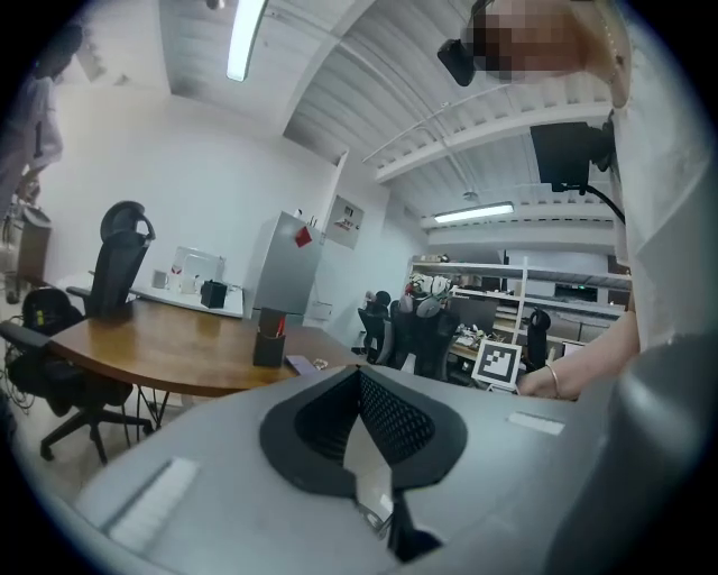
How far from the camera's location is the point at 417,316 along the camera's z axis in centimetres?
106.0

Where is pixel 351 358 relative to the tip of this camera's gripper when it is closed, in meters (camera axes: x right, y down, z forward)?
(-0.038, 0.260, 0.576)

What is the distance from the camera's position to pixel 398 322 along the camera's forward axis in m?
1.297

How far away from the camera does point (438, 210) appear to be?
10.053 feet

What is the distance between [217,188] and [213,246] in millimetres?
643

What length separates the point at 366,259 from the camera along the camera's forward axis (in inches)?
98.28

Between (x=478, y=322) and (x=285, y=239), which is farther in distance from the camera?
(x=478, y=322)

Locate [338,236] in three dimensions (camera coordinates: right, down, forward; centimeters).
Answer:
(-26.8, -63.9, 215.6)

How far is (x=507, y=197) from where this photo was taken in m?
1.966

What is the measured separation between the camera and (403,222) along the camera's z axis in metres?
3.200

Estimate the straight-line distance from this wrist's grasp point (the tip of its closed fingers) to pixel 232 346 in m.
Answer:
0.581

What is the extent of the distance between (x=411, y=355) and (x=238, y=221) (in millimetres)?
2144

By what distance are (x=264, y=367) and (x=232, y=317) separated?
1.624 feet

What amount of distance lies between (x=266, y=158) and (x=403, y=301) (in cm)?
221.5

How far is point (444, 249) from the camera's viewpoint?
380.0 cm

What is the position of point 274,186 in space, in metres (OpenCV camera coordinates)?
(-1.009, -1.176, 1.739)

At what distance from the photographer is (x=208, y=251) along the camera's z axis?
140.7cm

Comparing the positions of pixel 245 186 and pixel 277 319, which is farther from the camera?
pixel 245 186

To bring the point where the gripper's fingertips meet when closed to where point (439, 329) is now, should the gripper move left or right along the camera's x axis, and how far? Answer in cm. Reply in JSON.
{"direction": "right", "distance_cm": 56.0}

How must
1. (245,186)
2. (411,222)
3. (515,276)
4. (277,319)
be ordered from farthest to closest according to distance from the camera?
(411,222) → (515,276) → (245,186) → (277,319)

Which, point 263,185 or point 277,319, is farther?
point 263,185

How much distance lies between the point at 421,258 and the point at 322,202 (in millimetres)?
2139

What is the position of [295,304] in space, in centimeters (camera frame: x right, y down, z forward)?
(-60.2, 18.9, 155.3)

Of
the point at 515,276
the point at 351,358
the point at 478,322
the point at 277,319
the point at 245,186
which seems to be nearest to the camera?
the point at 277,319

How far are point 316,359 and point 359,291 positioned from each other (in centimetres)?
192.7

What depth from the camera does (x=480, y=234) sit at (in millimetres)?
2923

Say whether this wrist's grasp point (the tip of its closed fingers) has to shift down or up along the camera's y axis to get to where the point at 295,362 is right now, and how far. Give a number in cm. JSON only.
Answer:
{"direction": "down", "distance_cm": 19.5}
